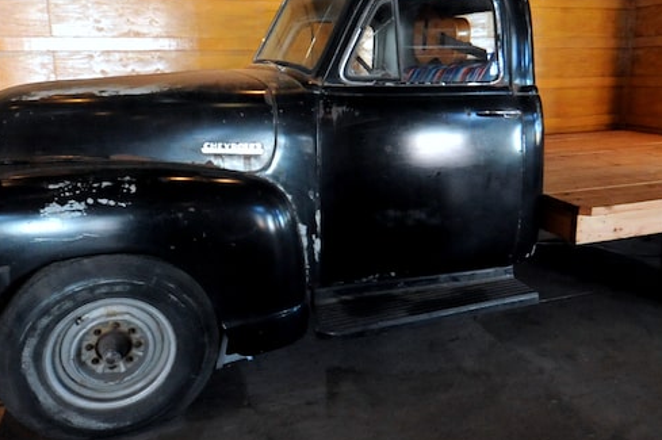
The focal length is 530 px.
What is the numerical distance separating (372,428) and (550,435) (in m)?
0.68

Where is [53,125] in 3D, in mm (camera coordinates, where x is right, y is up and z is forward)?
(-1070, 374, 2076)

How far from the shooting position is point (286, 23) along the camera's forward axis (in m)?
2.82

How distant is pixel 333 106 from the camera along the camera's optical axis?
2233 millimetres

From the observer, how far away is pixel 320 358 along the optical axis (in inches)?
107

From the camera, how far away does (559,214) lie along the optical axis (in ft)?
8.03

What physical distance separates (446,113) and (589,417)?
139cm

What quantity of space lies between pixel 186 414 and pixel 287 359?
0.57 meters

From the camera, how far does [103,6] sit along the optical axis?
3572mm

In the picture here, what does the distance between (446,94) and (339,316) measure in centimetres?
111

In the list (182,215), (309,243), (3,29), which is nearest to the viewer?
(182,215)

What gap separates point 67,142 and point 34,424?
1.03 m

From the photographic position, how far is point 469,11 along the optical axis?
248 centimetres

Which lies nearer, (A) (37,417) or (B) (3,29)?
(A) (37,417)

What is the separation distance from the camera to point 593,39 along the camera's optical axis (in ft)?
15.3

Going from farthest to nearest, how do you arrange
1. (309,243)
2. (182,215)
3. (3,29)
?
1. (3,29)
2. (309,243)
3. (182,215)

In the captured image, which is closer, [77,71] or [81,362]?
[81,362]

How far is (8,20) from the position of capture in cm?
348

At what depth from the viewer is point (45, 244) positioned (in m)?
1.90

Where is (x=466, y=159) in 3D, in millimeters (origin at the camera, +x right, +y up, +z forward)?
(630, 287, 2417)

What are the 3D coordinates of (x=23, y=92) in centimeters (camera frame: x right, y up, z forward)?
(-126, 53, 220)

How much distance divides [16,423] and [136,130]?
1284mm
